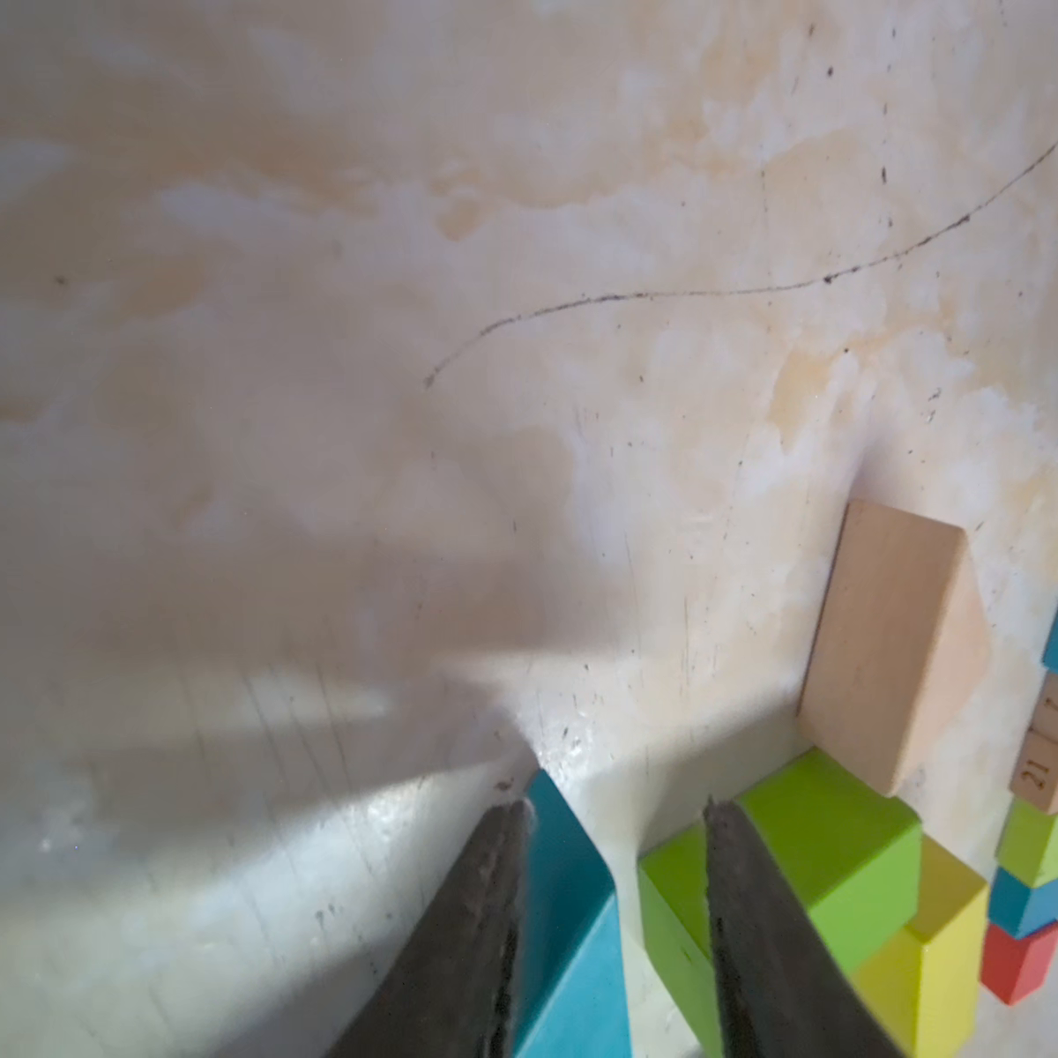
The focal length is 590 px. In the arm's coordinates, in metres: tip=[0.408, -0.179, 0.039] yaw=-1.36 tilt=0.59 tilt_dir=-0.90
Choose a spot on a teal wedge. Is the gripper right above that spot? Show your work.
Teal wedge: pixel (570, 914)
Spot straight below the gripper: (571, 797)
Gap right in the image ≈ -0.007 m
Gap up in the image ≈ -0.010 m
Image right, in the arm's axes = (cos(yaw), sin(yaw)) = (cos(-1.36), sin(-1.36)) = (0.209, -0.978)
Image up, in the arm's axes = (-sin(yaw), cos(yaw)) = (0.978, 0.209)
Move = gap right · image right + gap up · image up = -0.007 · (0.209, -0.978) + (-0.010) · (0.978, 0.209) = (-0.011, 0.005) m
Goal = tip + move = (0.408, -0.179) + (-0.011, 0.005) = (0.397, -0.174) m
Length of the move = √((-0.011)² + 0.005²) = 0.012 m
Lined up (within 0.02 m)? 0.012 < 0.02, so yes
